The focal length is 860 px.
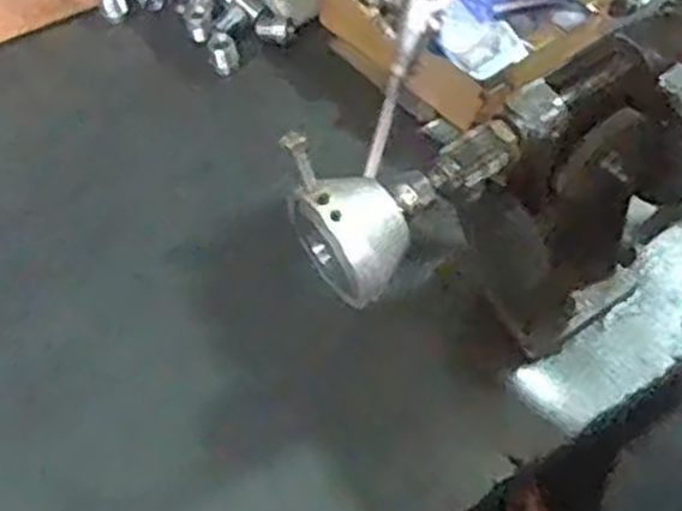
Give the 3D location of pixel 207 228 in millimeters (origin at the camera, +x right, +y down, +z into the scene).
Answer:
(-82, -16, 524)

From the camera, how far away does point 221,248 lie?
1.676ft

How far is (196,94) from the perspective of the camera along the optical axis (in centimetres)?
60.5

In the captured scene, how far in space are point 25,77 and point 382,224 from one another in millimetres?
414

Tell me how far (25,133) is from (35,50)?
0.251ft

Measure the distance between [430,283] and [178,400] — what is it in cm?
16.0

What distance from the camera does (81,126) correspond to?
1.966ft

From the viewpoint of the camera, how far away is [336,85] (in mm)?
609

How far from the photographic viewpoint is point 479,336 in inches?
19.32

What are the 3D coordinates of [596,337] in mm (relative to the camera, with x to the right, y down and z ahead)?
(146, 48, 492)

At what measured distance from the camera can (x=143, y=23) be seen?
656 mm

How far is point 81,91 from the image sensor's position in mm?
620

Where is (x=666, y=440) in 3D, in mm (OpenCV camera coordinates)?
(219, 125, 575)

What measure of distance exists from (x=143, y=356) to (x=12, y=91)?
254 millimetres

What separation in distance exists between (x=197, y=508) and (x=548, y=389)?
0.205 metres

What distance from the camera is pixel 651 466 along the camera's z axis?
1.866ft

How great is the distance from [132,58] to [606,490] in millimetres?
458

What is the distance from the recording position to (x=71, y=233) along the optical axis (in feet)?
1.785
